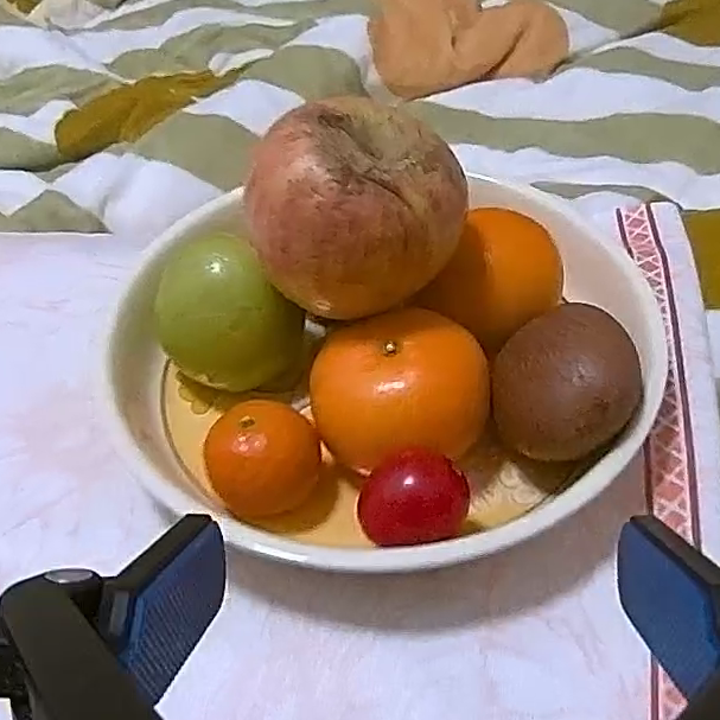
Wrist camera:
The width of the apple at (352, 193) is 2.7 inches.
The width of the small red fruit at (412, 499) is 1.3 inches.
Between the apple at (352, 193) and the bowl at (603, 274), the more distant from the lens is the bowl.
